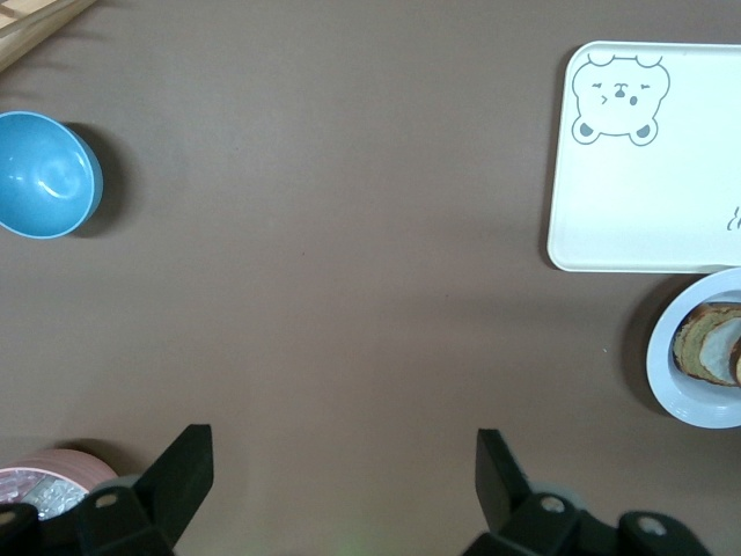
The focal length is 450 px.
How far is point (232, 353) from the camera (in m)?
0.590
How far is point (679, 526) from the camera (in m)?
0.098
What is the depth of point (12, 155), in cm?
50.3
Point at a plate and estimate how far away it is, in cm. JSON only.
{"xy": [646, 180], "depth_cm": 54.8}
